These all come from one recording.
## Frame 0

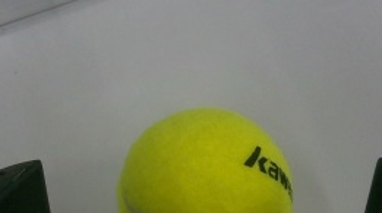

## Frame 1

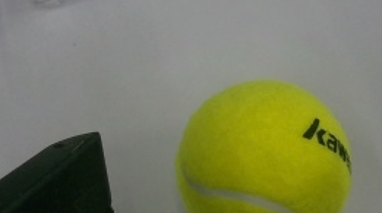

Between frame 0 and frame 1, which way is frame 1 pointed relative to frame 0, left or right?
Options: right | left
left
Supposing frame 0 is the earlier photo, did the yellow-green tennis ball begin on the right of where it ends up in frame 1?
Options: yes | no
no
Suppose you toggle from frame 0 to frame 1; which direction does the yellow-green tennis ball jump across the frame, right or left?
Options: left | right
right
